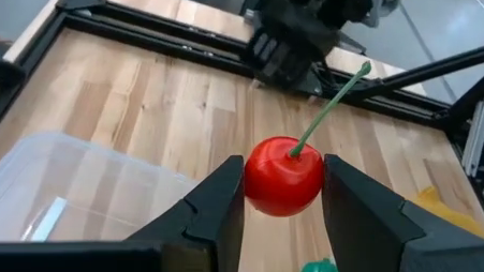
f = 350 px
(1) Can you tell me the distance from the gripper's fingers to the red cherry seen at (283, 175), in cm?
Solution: 1.5
